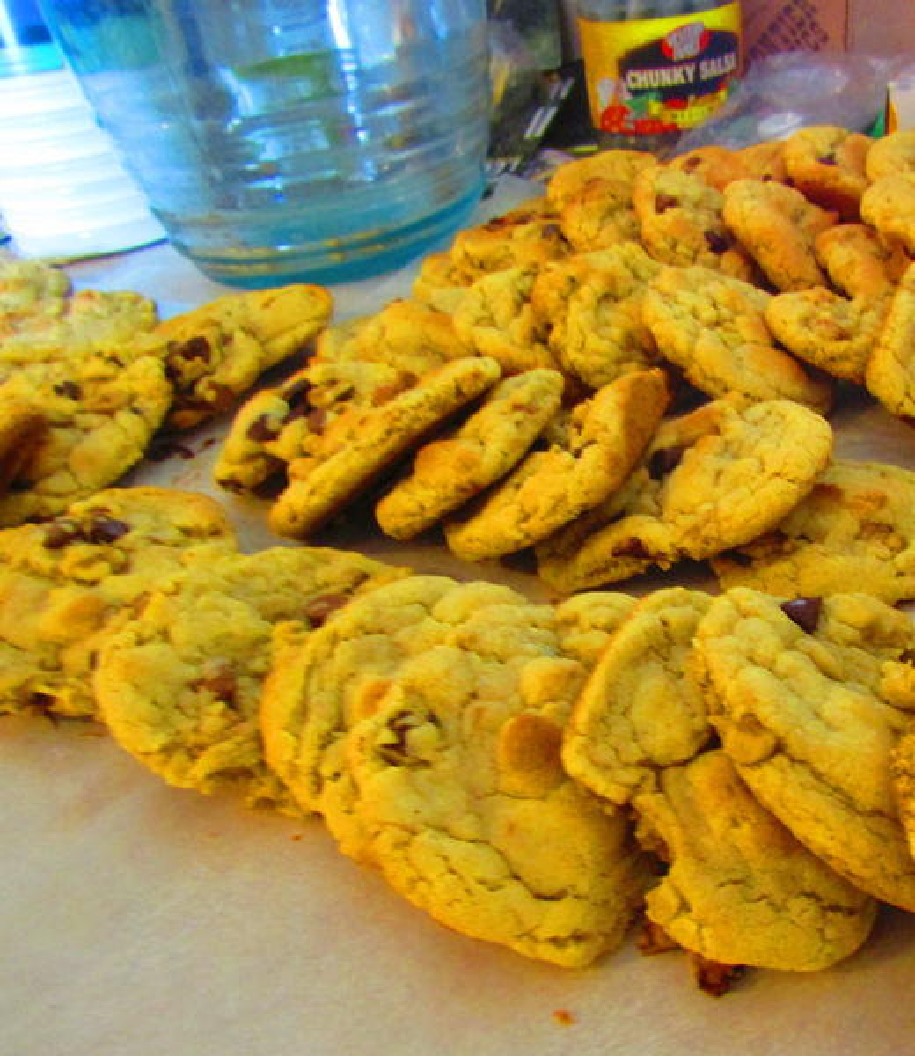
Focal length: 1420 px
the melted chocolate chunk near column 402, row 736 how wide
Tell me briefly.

Probably around 10 millimeters.

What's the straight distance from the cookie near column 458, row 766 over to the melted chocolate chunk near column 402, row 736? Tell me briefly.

Best guess: 13 millimeters.

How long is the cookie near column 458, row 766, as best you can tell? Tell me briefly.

Looks like 84 millimeters.

